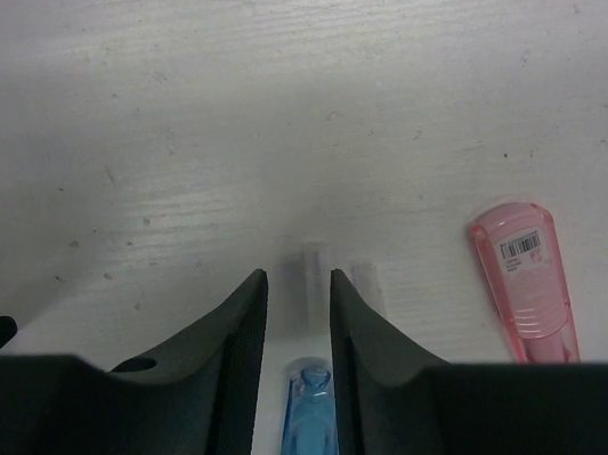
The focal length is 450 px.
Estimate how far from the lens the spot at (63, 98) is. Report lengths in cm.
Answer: ~14.7 centimeters
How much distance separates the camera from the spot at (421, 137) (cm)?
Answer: ~14.9 centimeters
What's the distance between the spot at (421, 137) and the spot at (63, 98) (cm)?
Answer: ~11.9 centimeters
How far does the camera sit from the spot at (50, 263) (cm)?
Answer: ~16.4 centimeters
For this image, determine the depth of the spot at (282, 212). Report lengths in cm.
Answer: ~15.8 centimeters
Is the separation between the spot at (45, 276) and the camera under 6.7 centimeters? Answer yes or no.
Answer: no
